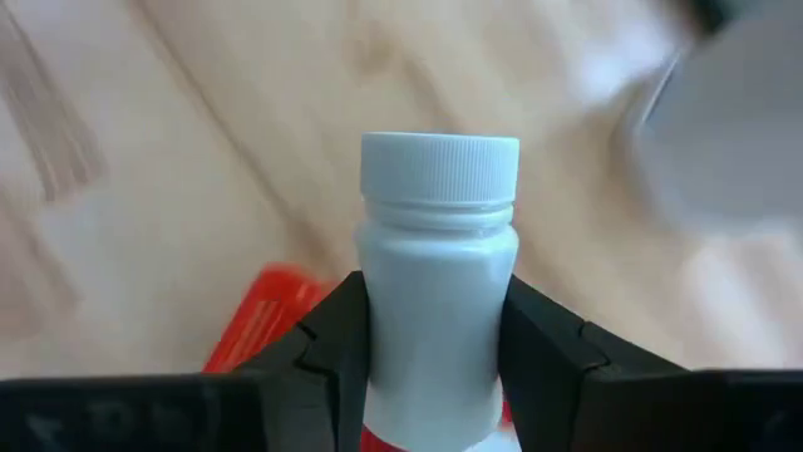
The real-world width of the cap is close to 13 millimetres.
Lengthwise, the cap comes in at around 31 millimetres.
The bottle appears at a camera distance of 79 millimetres.
